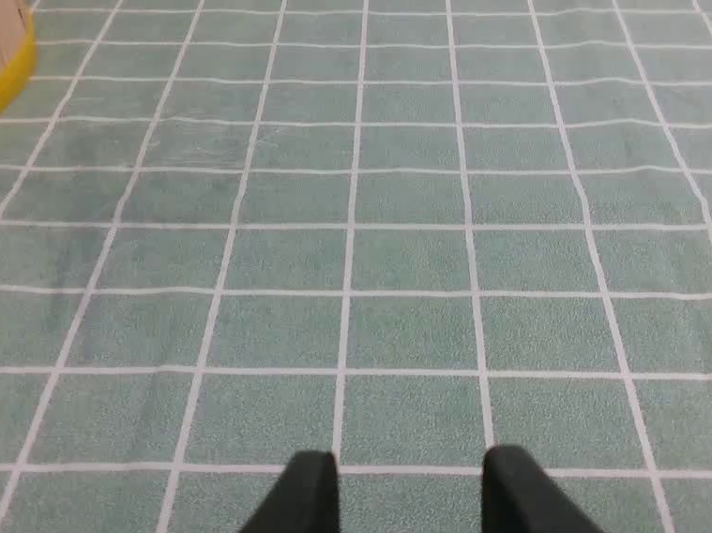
> Can you estimate how far pixel (347, 434) is from pixel (234, 466)?
(A) 5.3 cm
(B) 3.6 cm
B
> Is pixel (598, 223) at a shallower depth than pixel (57, 441)?
(A) Yes
(B) No
B
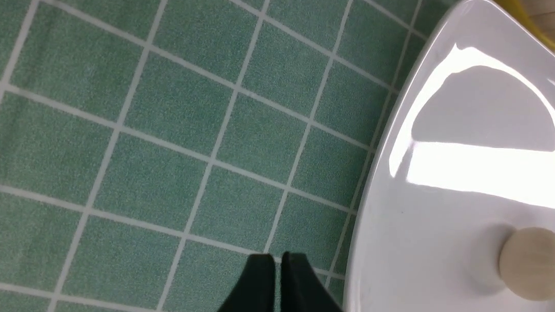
> Can you estimate how far pixel (172, 198) is from the tan bun at (537, 262)?
(A) 36.0 cm
(B) 51.3 cm
(C) 25.2 cm
(D) 17.7 cm
C
> Is pixel (141, 183) at a shallower depth than the plate at (432, 222)?
(A) No
(B) Yes
B
